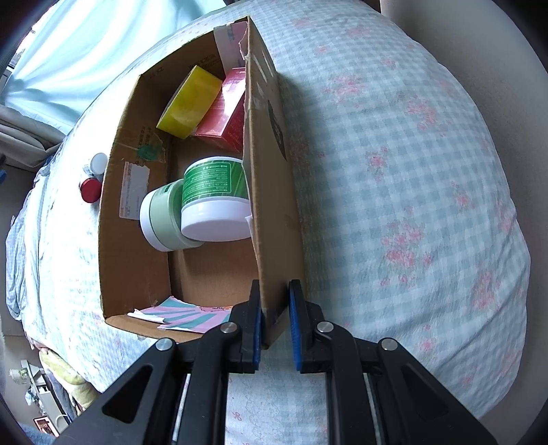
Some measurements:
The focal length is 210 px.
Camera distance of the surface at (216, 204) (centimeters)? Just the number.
16.3
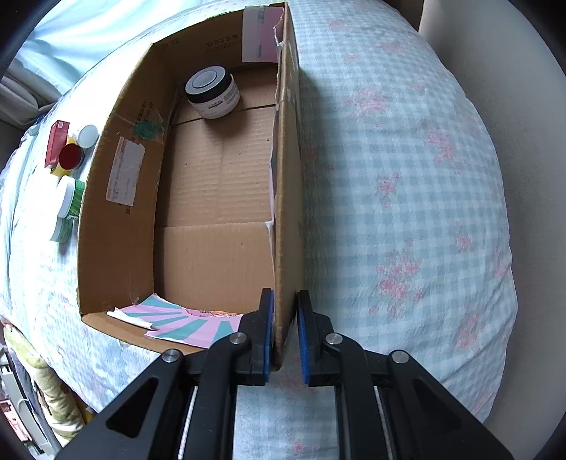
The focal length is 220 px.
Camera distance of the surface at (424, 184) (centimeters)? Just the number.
19.2
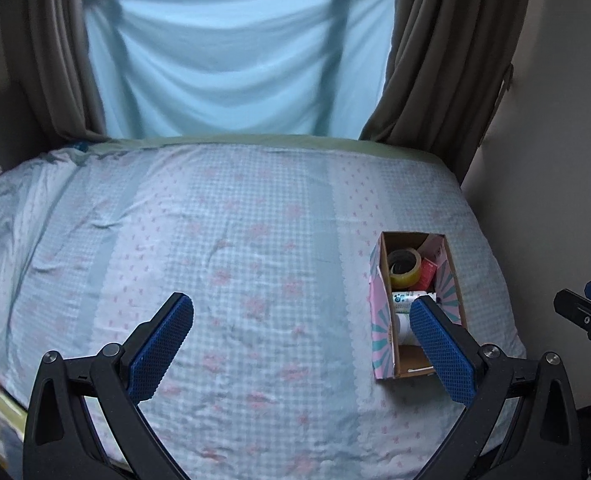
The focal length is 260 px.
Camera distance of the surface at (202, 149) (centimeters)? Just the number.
83.1
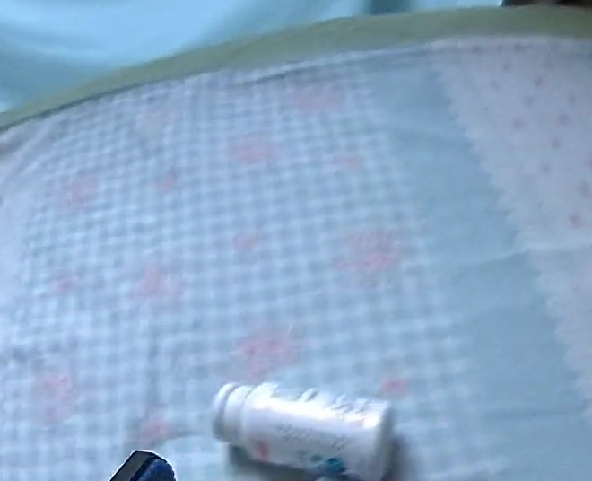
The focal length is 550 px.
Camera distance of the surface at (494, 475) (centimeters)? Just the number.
30.7
